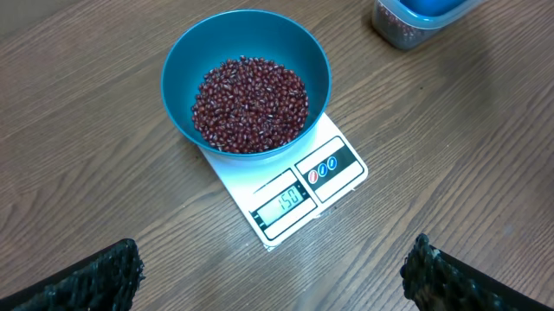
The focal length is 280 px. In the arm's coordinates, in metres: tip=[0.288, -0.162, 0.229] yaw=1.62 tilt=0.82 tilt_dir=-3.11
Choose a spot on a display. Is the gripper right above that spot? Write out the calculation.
Display: pixel (289, 199)
Spot straight below the gripper: (272, 260)
Offset right in the image: about 0.019 m
Offset up in the image: about 0.066 m
Image right, in the arm's axes = (cos(yaw), sin(yaw)) = (cos(1.62), sin(1.62)) = (-0.049, 0.999)
Image up, in the arm's axes = (-sin(yaw), cos(yaw)) = (-0.999, -0.049)
Move = offset right * image right + offset up * image up = 0.019 * (-0.049, 0.999) + 0.066 * (-0.999, -0.049) = (-0.067, 0.016) m
Goal = tip + move = (0.288, -0.162) + (-0.067, 0.016) = (0.221, -0.146) m
Distance to move = sqrt((-0.067)^2 + 0.016^2) = 0.069 m
Lined up (within 0.02 m)? 0.069 >= 0.02, so no
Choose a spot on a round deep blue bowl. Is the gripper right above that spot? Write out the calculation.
Round deep blue bowl: pixel (248, 33)
Spot straight below the gripper: (272, 260)
Offset right in the image: about -0.031 m
Offset up in the image: about 0.246 m
Image right, in the arm's axes = (cos(yaw), sin(yaw)) = (cos(1.62), sin(1.62)) = (-0.049, 0.999)
Image up, in the arm's axes = (-sin(yaw), cos(yaw)) = (-0.999, -0.049)
Move = offset right * image right + offset up * image up = -0.031 * (-0.049, 0.999) + 0.246 * (-0.999, -0.049) = (-0.244, -0.043) m
Goal = tip + move = (0.288, -0.162) + (-0.244, -0.043) = (0.044, -0.205) m
Distance to move = sqrt((-0.244)^2 + (-0.043)^2) = 0.248 m
Lined up (within 0.02 m)? 0.248 >= 0.02, so no
